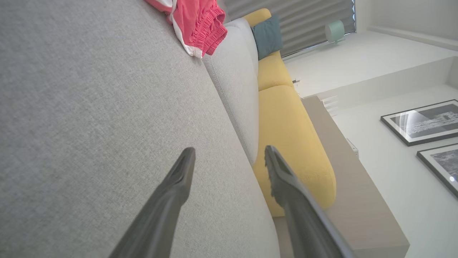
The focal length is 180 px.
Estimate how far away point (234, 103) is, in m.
0.67
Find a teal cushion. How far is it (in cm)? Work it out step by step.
Position in the image: (266, 29)
Edge pixels: (264, 21), (271, 52)
Size in pixels = √((271 − 264)² + (52 − 21)²) = 32 px
True size ≈ 42.6 cm
Depth = focal length × true size / size in pixels = 180 × 42.6 / 32 = 239.6 cm
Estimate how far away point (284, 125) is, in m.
1.08
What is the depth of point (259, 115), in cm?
129.0
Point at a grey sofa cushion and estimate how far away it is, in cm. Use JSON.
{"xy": [110, 101], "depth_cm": 15.4}
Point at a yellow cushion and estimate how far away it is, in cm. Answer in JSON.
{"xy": [287, 130], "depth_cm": 103.8}
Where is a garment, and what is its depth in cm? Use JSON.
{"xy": [196, 16], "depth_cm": 29.8}
